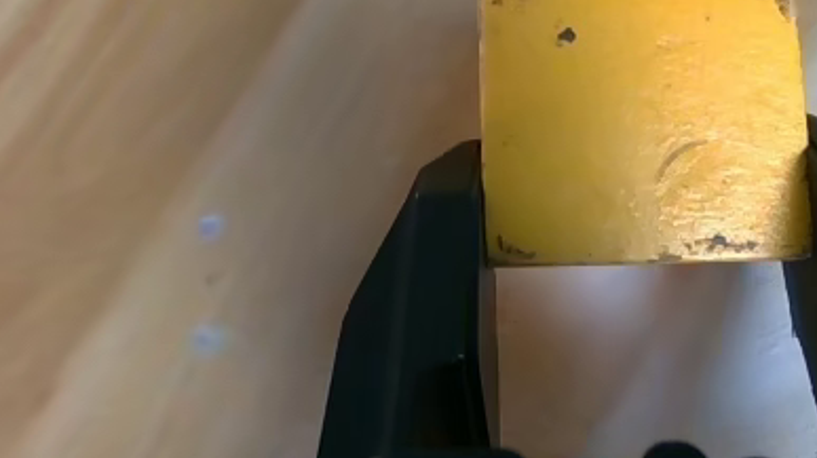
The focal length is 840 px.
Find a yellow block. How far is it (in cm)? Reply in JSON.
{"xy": [642, 91], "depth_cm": 9.9}
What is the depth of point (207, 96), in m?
0.139
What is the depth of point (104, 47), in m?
0.140
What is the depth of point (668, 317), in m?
0.137
